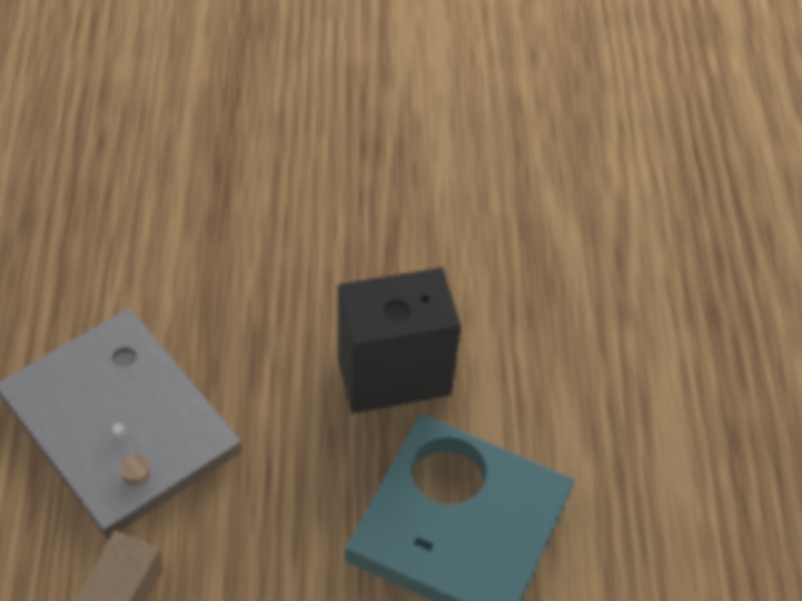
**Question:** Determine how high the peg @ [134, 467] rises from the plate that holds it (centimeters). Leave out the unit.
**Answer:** 0.8

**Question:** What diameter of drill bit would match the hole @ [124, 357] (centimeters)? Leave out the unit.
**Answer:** 1.5

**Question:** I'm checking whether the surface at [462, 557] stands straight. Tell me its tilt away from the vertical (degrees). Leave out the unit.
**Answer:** 90

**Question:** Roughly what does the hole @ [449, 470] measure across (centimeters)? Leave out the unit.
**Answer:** 4.6

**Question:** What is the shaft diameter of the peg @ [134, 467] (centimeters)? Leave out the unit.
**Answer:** 1.6

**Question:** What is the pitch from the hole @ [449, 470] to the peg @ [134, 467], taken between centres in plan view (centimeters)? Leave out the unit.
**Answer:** 18.4

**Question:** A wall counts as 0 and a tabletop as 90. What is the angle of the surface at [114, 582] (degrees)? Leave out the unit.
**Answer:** 90

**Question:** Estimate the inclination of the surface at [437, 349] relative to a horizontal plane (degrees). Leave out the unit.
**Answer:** 90

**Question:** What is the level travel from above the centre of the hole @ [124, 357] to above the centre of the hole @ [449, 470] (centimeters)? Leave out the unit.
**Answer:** 21.5

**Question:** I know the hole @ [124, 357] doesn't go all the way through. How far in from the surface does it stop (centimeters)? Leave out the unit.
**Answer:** 0.5

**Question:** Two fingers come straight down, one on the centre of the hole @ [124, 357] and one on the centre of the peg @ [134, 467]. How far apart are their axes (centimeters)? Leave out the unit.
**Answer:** 8.3

